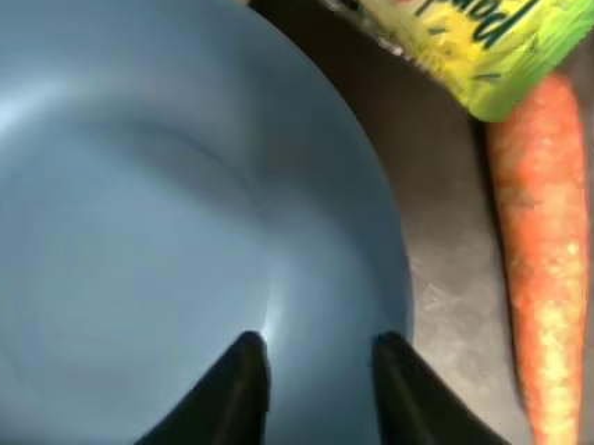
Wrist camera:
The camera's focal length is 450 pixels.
The gripper must shift which way to line up with the dark blue plate at pixel x=105, y=209, left or right?

left

Vertically, in the gripper's view, how far is the yellow-green wrapper at pixel x=465, y=7 from the jaws' center line in centimeters? Use signs: + is down.

-6.3

How far should the hand move laterally to line up with the yellow-green wrapper at pixel x=465, y=7 in centimeters? Use signs: + is left.

-5.0

What is the remaining forward travel for the fingers to reach the yellow-green wrapper at pixel x=465, y=7 in centimeters?

8.9

To grab the orange carrot at pixel x=541, y=251, do I steer left or right?

right

how far forward must the claw go to be level with the dark blue plate at pixel x=105, y=209
I need it in centimeters.

8.1

